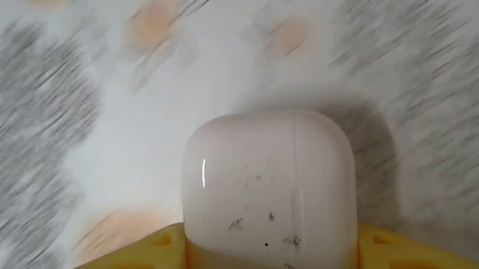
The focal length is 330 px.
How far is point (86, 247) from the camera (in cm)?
10.5
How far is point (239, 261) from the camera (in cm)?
7.5
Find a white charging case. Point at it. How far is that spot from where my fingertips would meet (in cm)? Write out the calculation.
Where the fingertips would meet: at (272, 242), depth ~ 9.3 cm
White charging case: at (270, 181), depth ~ 7.3 cm
Forward = object depth - fingertip depth = 7.3 - 9.3 = -2.0 cm
Right of the fingertips ~ -0.1 cm
Down from the fingertips ~ -2.2 cm
Distance = sqrt(forward**2 + right**2 + down**2) = sqrt((-2.0)**2 + (-0.1)**2 + (-2.2)**2) = 3.0 cm
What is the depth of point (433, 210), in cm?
9.2
